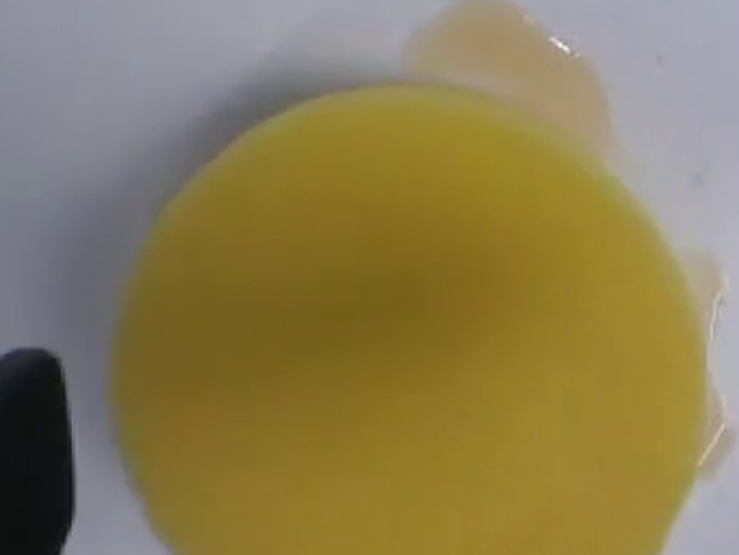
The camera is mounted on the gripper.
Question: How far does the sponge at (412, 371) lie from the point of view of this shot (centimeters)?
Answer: 17.6cm

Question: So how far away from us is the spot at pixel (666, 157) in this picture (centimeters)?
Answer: 19.3cm

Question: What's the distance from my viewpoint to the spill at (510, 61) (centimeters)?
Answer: 19.4cm

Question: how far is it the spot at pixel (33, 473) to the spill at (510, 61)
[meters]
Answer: 0.124m

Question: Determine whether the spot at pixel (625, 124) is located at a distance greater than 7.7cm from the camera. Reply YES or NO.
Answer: YES

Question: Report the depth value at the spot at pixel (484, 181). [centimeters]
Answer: 16.9cm

